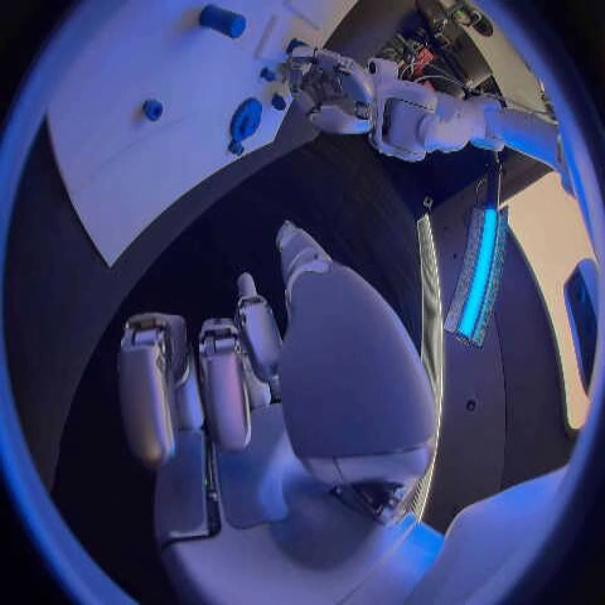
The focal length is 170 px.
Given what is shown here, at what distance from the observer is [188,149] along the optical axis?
154 mm

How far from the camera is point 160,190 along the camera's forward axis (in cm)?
15.7

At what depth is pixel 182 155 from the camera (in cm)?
15.2

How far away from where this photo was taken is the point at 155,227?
0.637ft
